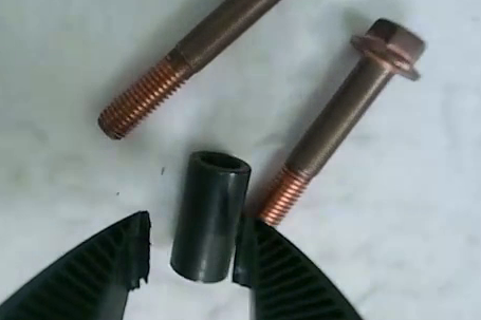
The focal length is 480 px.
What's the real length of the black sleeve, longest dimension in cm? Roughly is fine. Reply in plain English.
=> I make the black sleeve about 4 centimeters.
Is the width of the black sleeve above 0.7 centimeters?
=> yes
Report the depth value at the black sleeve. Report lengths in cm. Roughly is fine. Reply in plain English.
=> Roughly 13 centimeters.
